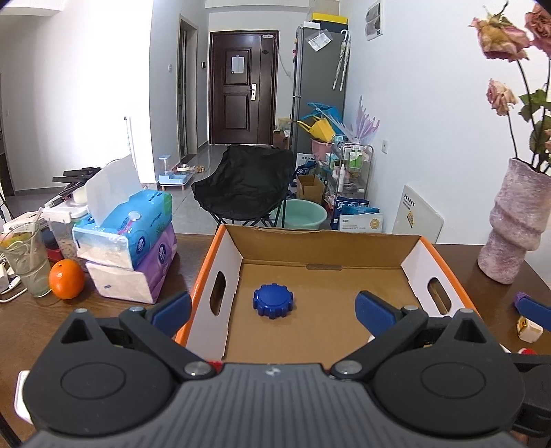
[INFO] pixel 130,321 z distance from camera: 0.08 meters
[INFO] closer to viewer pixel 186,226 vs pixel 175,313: pixel 175,313
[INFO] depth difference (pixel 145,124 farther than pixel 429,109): 1.16 meters
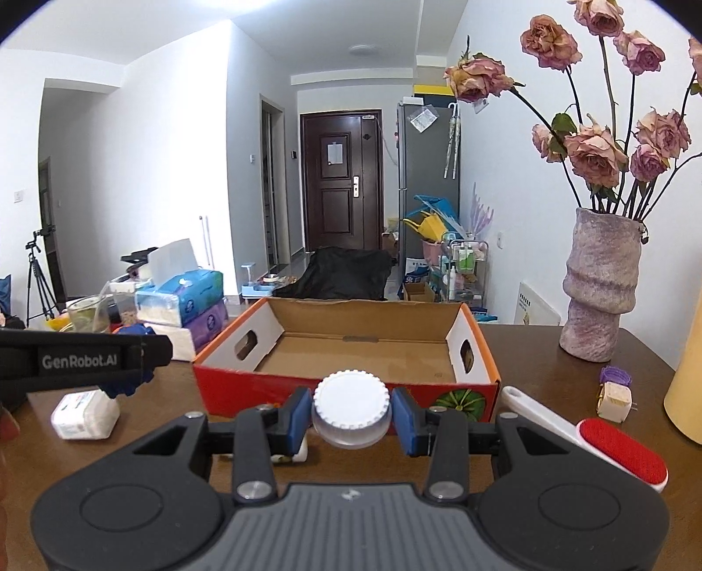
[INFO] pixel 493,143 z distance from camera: 1.68 meters
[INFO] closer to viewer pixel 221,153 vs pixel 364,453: pixel 364,453
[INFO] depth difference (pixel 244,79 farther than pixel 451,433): 2.34 meters
